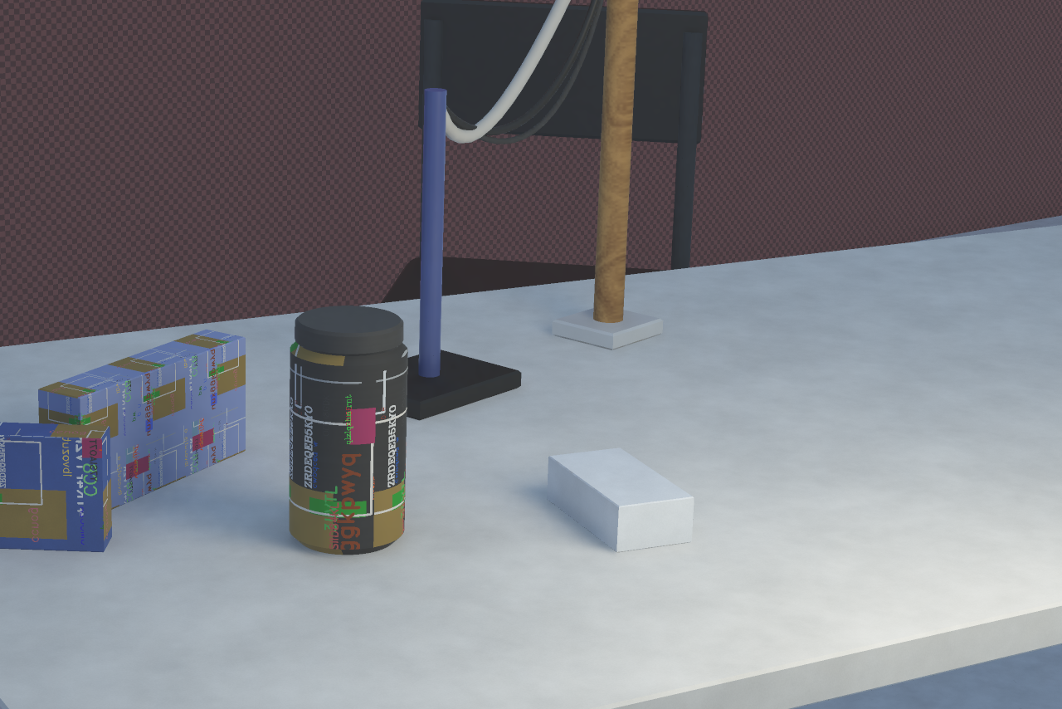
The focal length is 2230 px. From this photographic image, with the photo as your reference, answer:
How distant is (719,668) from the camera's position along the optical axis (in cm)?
128.1

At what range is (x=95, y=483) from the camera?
140.7cm

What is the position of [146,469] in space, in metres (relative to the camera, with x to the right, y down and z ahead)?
(-0.262, 0.078, 1.519)

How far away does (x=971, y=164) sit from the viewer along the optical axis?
570.0cm

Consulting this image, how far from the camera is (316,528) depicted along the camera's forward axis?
1423mm

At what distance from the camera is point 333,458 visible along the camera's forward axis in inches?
55.37

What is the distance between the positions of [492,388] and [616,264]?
0.21 meters

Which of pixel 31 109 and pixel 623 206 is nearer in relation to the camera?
pixel 623 206

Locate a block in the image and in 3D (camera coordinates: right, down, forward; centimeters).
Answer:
(620, 500), at (5.8, 9.5, 145.3)

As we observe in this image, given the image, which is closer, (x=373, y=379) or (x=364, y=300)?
(x=373, y=379)

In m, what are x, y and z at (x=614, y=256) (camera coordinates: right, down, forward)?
(0.072, -0.084, 1.917)

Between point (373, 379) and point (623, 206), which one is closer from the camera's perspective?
point (373, 379)

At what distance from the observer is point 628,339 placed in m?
1.92

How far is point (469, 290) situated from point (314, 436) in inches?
70.75

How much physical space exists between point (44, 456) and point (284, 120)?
3.00 m

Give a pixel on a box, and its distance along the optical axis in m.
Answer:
(160, 409), 1.522 m

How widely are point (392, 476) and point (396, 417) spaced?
0.127ft

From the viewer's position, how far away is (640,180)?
4.99m

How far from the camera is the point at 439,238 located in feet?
5.68
